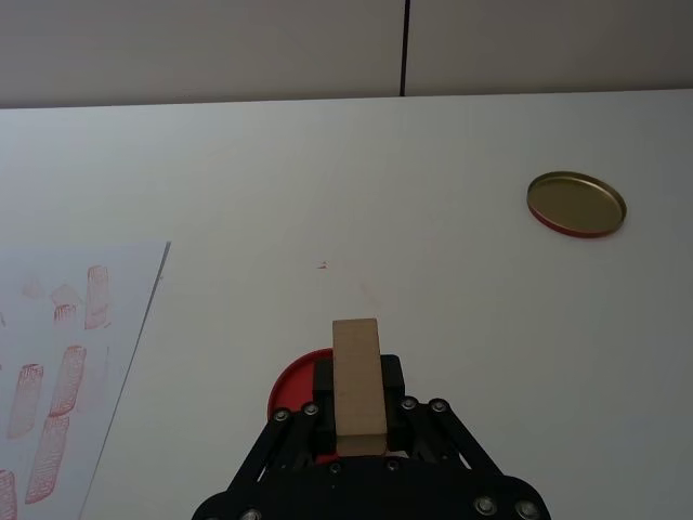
**Question:** How far from the camera would you say the stamp @ (357,386) is in meters?
**Answer:** 0.156

**Question:** How much farther from the camera is the point at (384,90) than the gold round lid @ (576,202) in meters?
**Answer:** 0.103

**Question:** Please tell me the depth of the point at (643,447) as seen from the camera. Use meters.
**Answer:** 0.203

**Question:** Is the point at (481,186) less than 0.2m from the camera? Reply YES or NO.
**Answer:** NO

**Question:** is the point at (462,493) nearer to camera compared to the point at (509,429)
Reply YES or NO.
**Answer:** YES

**Question:** How far into the scene is the point at (252,91), counting from the camera in meters?
**Answer:** 0.410

**Question:** Guess how far the point at (611,294) is from the lens. Use meters.
**Answer:** 0.258

